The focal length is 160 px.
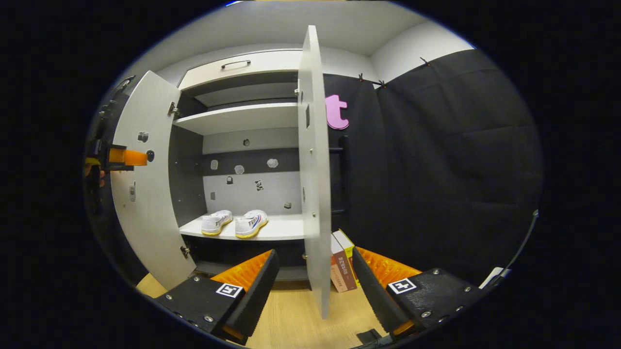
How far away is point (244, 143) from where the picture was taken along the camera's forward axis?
64.0 centimetres

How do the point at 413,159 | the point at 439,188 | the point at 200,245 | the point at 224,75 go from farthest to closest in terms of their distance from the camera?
1. the point at 413,159
2. the point at 439,188
3. the point at 200,245
4. the point at 224,75

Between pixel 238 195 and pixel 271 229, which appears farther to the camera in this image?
pixel 238 195

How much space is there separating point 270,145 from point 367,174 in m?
0.598

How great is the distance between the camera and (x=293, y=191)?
2.235 ft

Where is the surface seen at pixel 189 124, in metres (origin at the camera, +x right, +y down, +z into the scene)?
(-0.477, -0.237, 0.423)

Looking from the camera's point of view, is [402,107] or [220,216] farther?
[402,107]

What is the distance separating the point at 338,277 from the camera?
0.427m

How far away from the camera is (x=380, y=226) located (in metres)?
0.918

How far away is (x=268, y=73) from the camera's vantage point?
1.356ft

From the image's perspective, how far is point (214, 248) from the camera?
57.9cm

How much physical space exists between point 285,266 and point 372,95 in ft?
4.261

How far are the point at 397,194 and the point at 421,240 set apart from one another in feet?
1.300

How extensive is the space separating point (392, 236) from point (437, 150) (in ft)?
2.364

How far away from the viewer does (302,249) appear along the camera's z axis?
65.3 cm

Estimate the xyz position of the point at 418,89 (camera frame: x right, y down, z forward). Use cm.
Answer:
(69.1, -65.3, 64.7)

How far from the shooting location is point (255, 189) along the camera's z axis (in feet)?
2.155
